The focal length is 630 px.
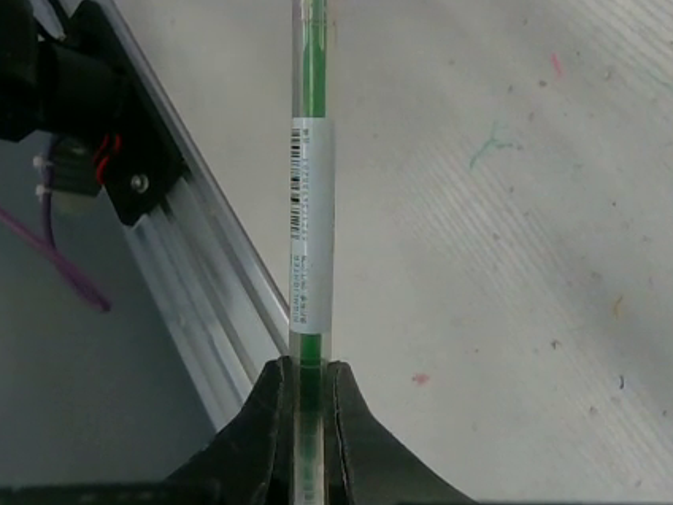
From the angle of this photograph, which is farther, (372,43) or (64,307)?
(64,307)

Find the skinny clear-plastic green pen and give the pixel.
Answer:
(308, 170)

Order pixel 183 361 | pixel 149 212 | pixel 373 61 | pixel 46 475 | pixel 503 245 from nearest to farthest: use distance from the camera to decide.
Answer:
1. pixel 503 245
2. pixel 373 61
3. pixel 183 361
4. pixel 149 212
5. pixel 46 475

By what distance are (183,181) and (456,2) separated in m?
0.218

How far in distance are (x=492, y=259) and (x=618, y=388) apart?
0.080 meters

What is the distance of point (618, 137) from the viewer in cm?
28.0

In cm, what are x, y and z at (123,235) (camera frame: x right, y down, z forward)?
(-16.2, -1.3, 46.9)

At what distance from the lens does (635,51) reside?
277mm

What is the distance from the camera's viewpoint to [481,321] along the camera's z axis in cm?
31.0

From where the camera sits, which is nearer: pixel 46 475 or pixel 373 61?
pixel 373 61

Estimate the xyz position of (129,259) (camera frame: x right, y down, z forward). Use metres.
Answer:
(-0.156, 0.005, 0.463)

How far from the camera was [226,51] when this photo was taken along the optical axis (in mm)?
423

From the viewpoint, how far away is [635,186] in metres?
0.274

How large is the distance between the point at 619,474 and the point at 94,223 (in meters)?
0.401

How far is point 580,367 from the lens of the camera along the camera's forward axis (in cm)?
28.3

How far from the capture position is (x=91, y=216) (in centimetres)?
49.4

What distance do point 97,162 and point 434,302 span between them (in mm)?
297

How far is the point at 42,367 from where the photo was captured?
520 millimetres
